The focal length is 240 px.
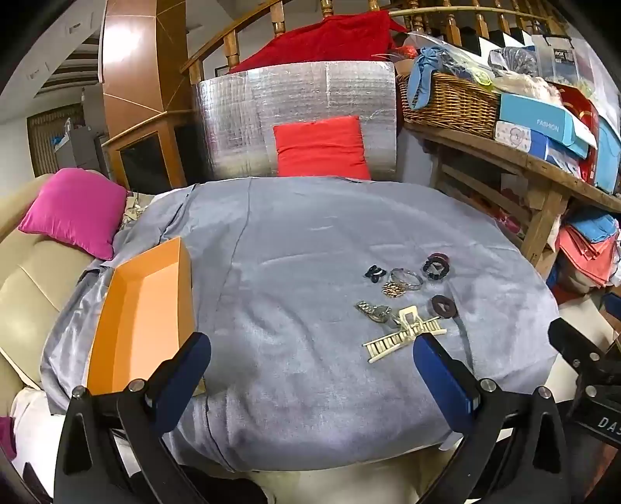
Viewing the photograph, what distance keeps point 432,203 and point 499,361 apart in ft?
1.864

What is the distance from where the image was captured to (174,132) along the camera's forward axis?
2.764ft

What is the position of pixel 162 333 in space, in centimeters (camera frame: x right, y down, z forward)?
(-25.7, 11.8, 34.9)

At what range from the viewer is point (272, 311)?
385 millimetres

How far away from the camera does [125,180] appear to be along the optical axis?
0.900 m

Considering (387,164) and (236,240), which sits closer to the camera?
(236,240)

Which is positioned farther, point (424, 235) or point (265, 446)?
point (424, 235)

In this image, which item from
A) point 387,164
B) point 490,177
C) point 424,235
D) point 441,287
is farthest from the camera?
point 387,164

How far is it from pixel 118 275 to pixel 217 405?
413 mm

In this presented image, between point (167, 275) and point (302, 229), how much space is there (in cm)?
35.1

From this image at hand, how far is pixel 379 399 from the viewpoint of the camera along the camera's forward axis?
0.848ft

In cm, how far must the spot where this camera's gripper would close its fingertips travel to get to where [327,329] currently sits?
22.5

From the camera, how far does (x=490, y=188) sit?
731 millimetres

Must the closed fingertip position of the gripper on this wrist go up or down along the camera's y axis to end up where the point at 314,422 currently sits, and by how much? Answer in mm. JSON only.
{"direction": "down", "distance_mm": 160}

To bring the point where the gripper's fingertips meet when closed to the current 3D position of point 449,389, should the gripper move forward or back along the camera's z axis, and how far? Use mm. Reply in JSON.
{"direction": "back", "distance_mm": 61}

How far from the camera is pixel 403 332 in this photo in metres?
0.310

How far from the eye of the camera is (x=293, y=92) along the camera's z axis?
91.0 cm

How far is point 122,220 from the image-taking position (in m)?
0.668

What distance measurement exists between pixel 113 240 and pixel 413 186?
110.9cm

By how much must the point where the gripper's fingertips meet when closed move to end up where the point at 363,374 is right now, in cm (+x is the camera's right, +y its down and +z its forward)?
(7.0, 10.7, 15.5)

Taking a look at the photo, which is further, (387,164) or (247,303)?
(387,164)

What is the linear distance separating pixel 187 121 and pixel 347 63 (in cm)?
83.1

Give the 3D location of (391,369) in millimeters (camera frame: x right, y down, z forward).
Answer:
(107, 137, 284)

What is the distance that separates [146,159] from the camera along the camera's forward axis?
867 millimetres

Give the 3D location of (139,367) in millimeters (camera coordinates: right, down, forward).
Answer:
(-284, 169, 298)

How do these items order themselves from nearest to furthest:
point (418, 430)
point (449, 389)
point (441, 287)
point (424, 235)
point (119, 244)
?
1. point (449, 389)
2. point (418, 430)
3. point (441, 287)
4. point (424, 235)
5. point (119, 244)

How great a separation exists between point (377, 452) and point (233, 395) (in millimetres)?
207
